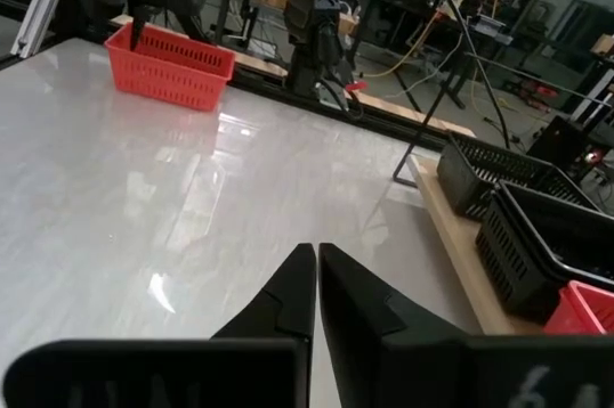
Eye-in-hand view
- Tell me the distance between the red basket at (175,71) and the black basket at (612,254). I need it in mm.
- 505 mm
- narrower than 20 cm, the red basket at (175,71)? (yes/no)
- yes
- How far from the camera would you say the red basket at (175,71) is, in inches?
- 17.7 in
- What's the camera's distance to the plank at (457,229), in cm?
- 37.3 cm
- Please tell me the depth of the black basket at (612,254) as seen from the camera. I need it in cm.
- 35.4 cm
